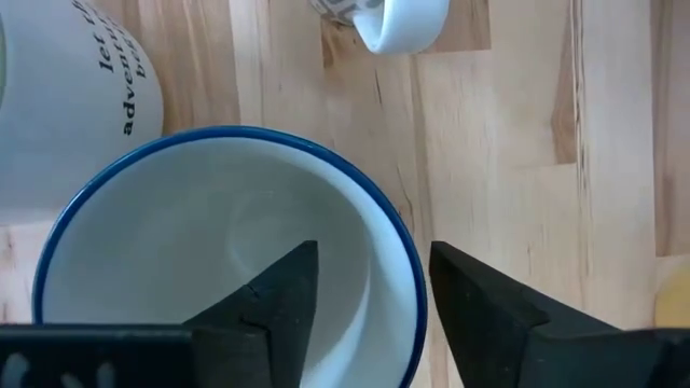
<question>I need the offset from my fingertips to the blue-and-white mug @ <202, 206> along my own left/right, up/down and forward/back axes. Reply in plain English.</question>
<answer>Roughly 6.2 centimetres left, 1.0 centimetres up and 1.8 centimetres forward.</answer>
